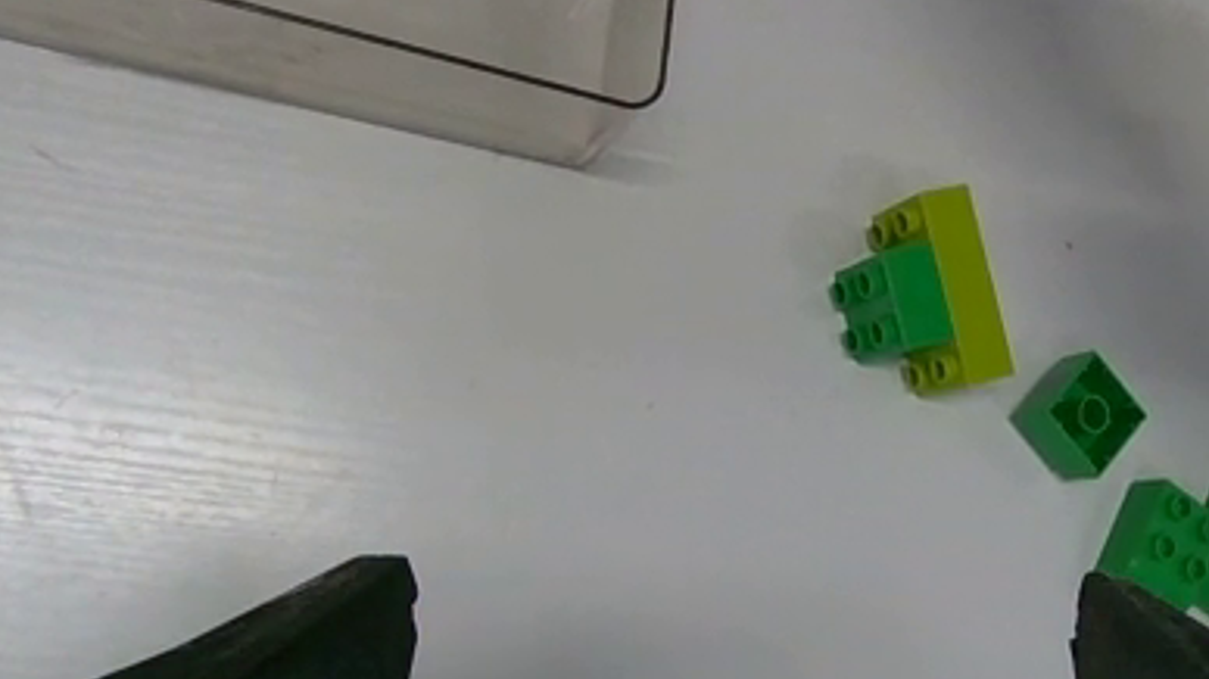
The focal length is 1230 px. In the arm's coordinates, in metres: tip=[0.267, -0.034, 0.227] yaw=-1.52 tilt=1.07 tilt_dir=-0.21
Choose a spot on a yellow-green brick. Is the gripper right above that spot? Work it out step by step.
Yellow-green brick: pixel (942, 219)
Where the gripper would land: (439, 605)
Gap right in the picture ≈ 0.144 m
Gap up in the picture ≈ 0.123 m
Picture right, in the arm's axes = (cos(yaw), sin(yaw)) = (cos(-1.52), sin(-1.52)) = (0.051, -0.999)
Picture up, in the arm's axes = (-sin(yaw), cos(yaw)) = (0.999, 0.051)
Move = gap right × picture right + gap up × picture up = 0.144 × (0.051, -0.999) + 0.123 × (0.999, 0.051) = (0.130, -0.138) m
Target = tip + move = (0.267, -0.034) + (0.130, -0.138) = (0.397, -0.172) m
Distance to move = √(0.130² + (-0.138)²) = 0.190 m
Lined up (within 0.02 m)? 0.190 ≥ 0.02, so no
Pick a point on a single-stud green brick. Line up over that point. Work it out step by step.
Single-stud green brick: pixel (1079, 415)
Where the gripper would land: (439, 605)
Gap right in the picture ≈ 0.206 m
Gap up in the picture ≈ 0.067 m
Picture right, in the arm's axes = (cos(yaw), sin(yaw)) = (cos(-1.52), sin(-1.52)) = (0.051, -0.999)
Picture up, in the arm's axes = (-sin(yaw), cos(yaw)) = (0.999, 0.051)
Move = gap right × picture right + gap up × picture up = 0.206 × (0.051, -0.999) + 0.067 × (0.999, 0.051) = (0.077, -0.202) m
Target = tip + move = (0.267, -0.034) + (0.077, -0.202) = (0.344, -0.236) m
Distance to move = √(0.077² + (-0.202)²) = 0.216 m
Lined up already (within 0.02 m)? 0.216 ≥ 0.02, so no
